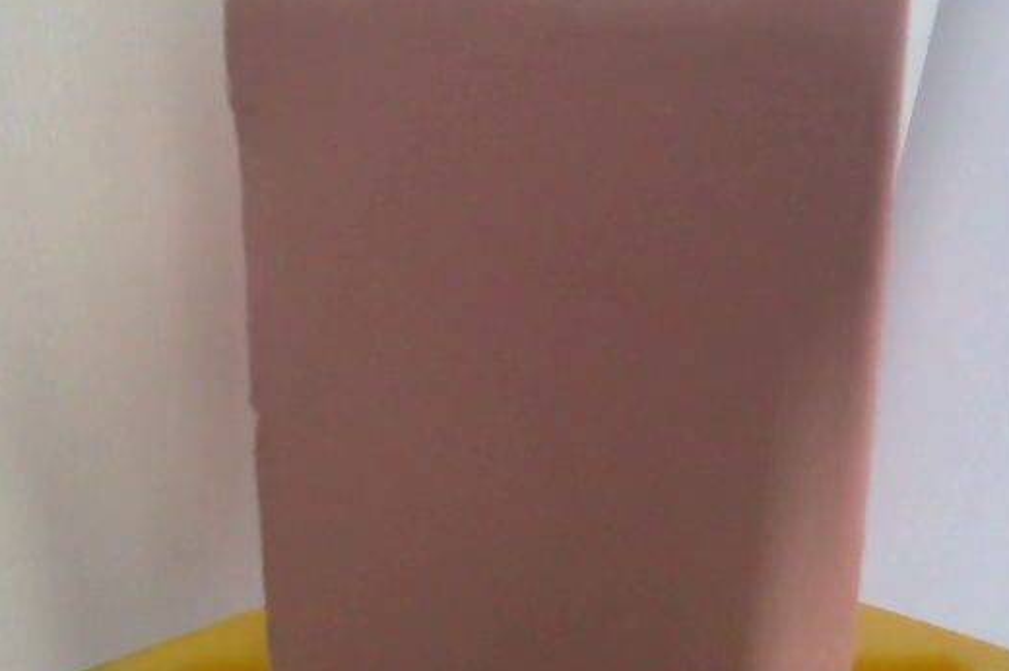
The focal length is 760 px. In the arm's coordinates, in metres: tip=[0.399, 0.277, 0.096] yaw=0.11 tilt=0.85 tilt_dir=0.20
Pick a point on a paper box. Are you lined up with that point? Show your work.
Paper box: at (565, 340)
Going straight down, the gripper lands at: (237, 397)
Error right in the picture ≈ -0.021 m (measured parallel to the ground, though from here the point appears right of the landing spot)
Error up in the picture ≈ 0.048 m
Picture right, in the arm's axes = (cos(yaw), sin(yaw)) = (cos(0.11), sin(0.11)) = (0.994, 0.110)
Picture up, in the arm's axes = (-sin(yaw), cos(yaw)) = (-0.110, 0.994)
Move = error right × picture right + error up × picture up = -0.021 × (0.994, 0.110) + 0.048 × (-0.110, 0.994) = (-0.026, 0.045) m
New position = tip + move = (0.399, 0.277) + (-0.026, 0.045) = (0.373, 0.322) m
Distance to move = √((-0.026)² + 0.045²) = 0.052 m
Lined up (within 0.02 m)? 0.052 ≥ 0.02, so no
